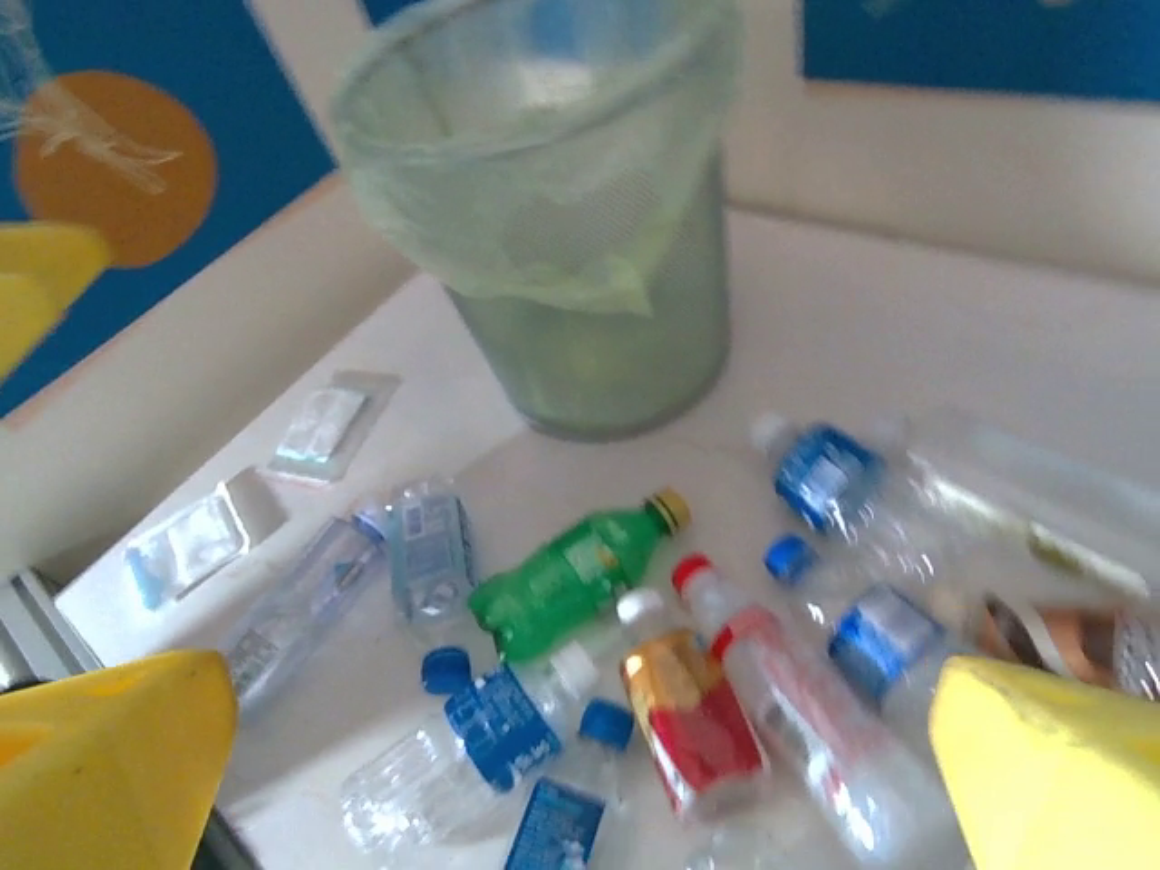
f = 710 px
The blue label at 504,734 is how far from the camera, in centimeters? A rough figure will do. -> ~40 cm
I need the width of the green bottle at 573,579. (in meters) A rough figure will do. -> ~0.06 m
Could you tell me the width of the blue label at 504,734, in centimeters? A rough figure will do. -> ~5 cm
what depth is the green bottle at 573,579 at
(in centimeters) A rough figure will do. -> ~46 cm
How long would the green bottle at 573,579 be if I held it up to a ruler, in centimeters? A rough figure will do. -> ~16 cm
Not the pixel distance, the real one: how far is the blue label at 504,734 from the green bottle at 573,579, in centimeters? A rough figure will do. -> ~10 cm
